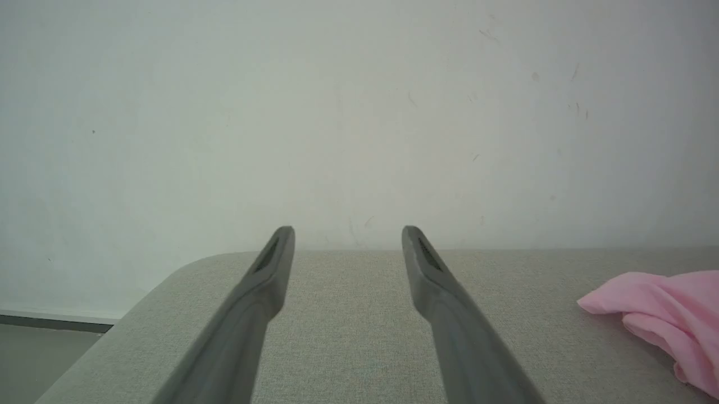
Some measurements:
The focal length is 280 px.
(1) Distance of point x=600, y=124 from the lens? Round it.
Solution: 18 inches.
(2) How far is point x=313, y=22 from me, looking through this camera? Round it.
Solution: 17 inches.
(3) Work out how far point x=513, y=133 is from the camera's viewpoint. Round it.
Solution: 19 inches.
(4) Point x=178, y=230 and point x=406, y=66: which one is nearer to the camera?
Solution: Point x=406, y=66.
